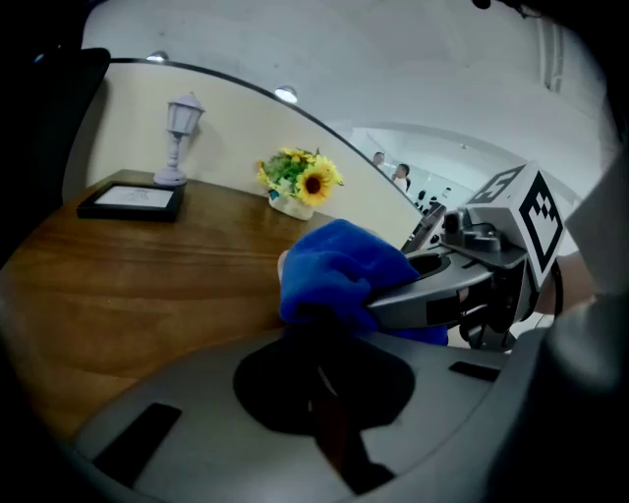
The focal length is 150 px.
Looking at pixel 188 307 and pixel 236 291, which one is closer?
pixel 188 307

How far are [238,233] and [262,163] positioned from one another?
24.6cm

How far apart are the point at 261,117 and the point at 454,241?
460mm

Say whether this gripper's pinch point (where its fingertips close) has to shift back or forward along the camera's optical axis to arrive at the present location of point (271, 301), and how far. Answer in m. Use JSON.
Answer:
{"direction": "forward", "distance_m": 0.035}

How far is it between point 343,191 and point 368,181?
0.133 meters

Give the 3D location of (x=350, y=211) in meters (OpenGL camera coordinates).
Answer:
(0.147, 0.168, -0.630)

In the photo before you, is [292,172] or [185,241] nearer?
[185,241]

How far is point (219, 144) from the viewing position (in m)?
0.281

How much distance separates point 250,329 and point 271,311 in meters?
0.028

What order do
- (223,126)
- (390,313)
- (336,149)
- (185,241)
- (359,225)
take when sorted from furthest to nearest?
(359,225)
(336,149)
(223,126)
(185,241)
(390,313)

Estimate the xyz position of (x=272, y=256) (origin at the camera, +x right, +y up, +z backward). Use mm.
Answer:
(-63, -10, -205)

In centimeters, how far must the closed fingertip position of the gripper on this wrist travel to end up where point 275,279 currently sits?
8.7

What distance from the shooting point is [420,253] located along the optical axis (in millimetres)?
137

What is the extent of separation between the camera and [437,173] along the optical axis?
2.827m

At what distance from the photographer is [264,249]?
8.33 inches

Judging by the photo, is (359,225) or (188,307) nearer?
(188,307)

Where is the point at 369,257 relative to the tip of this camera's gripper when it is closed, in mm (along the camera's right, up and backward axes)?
(33, 47, -2)

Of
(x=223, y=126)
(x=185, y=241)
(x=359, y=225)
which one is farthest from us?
(x=359, y=225)

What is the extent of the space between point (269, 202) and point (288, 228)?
0.118 meters

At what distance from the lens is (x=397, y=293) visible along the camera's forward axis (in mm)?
95

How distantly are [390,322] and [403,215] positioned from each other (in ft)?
3.196

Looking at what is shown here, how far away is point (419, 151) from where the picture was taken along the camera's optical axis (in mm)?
2854

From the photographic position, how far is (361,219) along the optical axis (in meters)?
0.697

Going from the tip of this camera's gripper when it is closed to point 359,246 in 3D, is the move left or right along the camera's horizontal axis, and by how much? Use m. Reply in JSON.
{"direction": "right", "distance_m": 0.027}

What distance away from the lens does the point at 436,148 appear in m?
2.381

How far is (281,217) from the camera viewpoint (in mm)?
340

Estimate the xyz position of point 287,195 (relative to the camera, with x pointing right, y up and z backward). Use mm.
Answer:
(-59, 111, -286)
